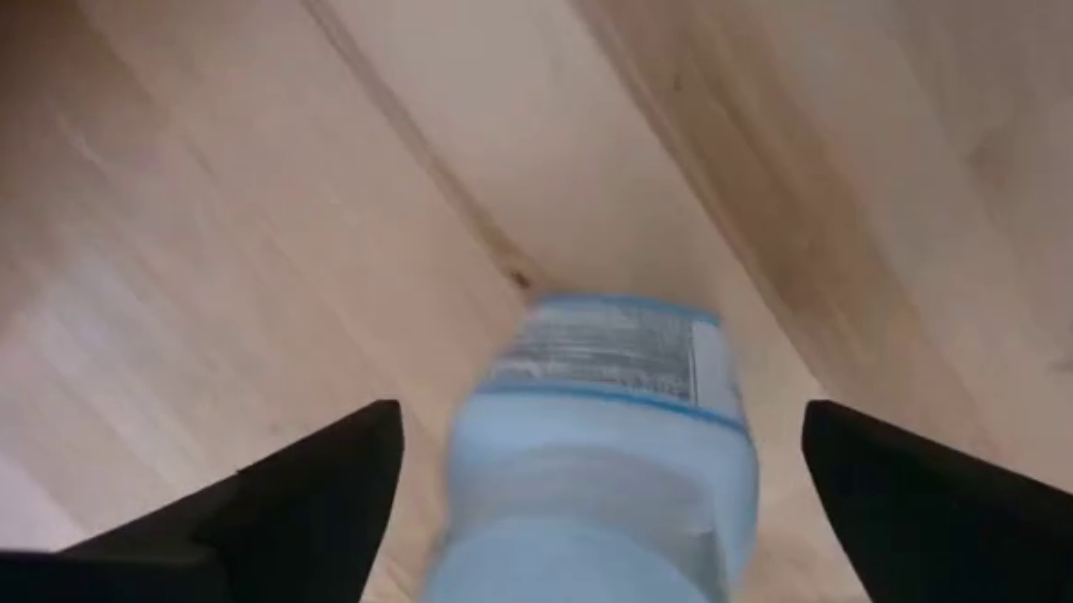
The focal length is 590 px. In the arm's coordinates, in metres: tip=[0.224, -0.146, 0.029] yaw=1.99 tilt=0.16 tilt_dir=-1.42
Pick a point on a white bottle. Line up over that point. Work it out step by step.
White bottle: pixel (598, 543)
Going straight down, the gripper lands at: (601, 434)
Error right in the image ≈ 0.002 m
Error up in the image ≈ 0.004 m
Image right, in the arm's axes = (cos(yaw), sin(yaw)) = (cos(1.99), sin(1.99)) = (-0.407, 0.913)
Image up, in the arm's axes = (-sin(yaw), cos(yaw)) = (-0.913, -0.407)
Move = error right × image right + error up × image up = 0.002 × (-0.407, 0.913) + 0.004 × (-0.913, -0.407) = (-0.004, 0.000) m
Goal = tip + move = (0.224, -0.146) + (-0.004, 0.000) = (0.220, -0.146) m
Distance to move = √((-0.004)² + 0.000²) = 0.004 m
Lined up to begin with (within 0.02 m)? 0.004 < 0.02, so yes
